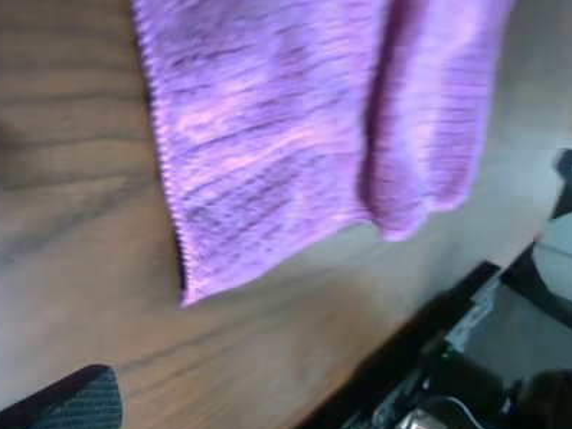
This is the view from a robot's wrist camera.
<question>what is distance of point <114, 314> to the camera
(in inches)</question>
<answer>Roughly 6.2 in.</answer>
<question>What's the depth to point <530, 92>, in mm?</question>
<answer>Estimated at 422 mm.</answer>
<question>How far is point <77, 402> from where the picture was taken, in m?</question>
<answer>The camera is 0.084 m from point <77, 402>.</answer>
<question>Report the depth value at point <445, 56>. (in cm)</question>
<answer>Somewhere near 25.1 cm.</answer>
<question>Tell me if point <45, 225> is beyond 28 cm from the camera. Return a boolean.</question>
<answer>false</answer>
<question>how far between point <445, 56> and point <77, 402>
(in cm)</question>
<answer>Around 24.0 cm.</answer>
